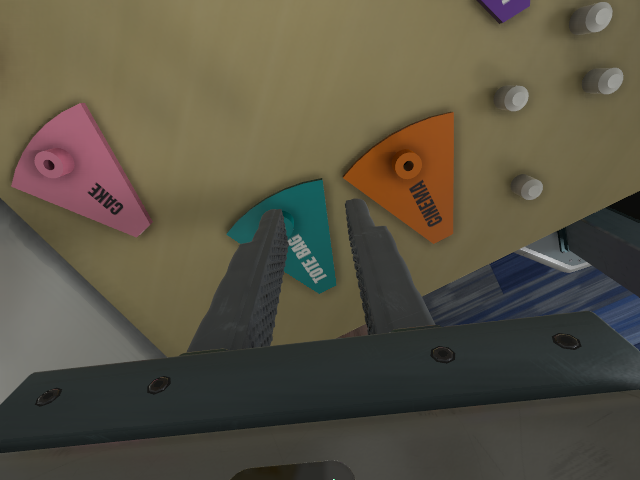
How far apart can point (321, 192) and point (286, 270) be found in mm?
71

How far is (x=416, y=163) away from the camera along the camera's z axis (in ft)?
0.77

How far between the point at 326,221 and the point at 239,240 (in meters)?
0.07

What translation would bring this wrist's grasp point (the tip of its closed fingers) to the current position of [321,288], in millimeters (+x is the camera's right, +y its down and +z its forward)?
(4, 50, 82)

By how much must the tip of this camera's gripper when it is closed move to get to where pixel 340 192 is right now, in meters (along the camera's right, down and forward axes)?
(0.018, -0.025, 0.053)

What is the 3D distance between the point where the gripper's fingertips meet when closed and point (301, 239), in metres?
0.06

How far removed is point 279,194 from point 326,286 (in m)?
0.09

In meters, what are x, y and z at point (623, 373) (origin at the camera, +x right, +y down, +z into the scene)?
(0.052, 0.023, 0.061)

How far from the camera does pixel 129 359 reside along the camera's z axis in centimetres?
31.3

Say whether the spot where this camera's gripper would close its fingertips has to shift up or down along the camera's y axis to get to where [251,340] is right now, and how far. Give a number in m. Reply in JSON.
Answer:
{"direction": "down", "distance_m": 0.041}

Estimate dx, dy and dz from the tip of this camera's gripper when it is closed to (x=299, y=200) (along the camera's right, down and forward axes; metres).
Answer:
(-0.013, -0.019, 0.049)

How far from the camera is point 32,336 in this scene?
0.25 meters

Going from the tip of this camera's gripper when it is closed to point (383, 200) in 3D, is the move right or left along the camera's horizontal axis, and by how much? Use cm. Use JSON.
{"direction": "right", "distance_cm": 4.9}

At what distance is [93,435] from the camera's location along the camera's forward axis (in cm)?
6.4

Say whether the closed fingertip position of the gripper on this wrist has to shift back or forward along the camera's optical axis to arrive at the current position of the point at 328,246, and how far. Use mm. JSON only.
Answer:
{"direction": "forward", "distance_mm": 66}

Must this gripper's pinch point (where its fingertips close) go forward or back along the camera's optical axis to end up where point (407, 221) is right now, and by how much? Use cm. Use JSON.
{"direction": "forward", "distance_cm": 5.8}

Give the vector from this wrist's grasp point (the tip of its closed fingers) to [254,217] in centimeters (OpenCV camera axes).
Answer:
(-4.7, -0.7, 5.4)

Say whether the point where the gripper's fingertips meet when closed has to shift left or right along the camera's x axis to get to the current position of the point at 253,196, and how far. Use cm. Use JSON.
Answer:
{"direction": "left", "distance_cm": 4.7}

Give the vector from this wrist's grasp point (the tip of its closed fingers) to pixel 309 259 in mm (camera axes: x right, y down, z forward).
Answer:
(-6, 25, 70)

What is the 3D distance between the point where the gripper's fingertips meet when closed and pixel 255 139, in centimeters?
8.2
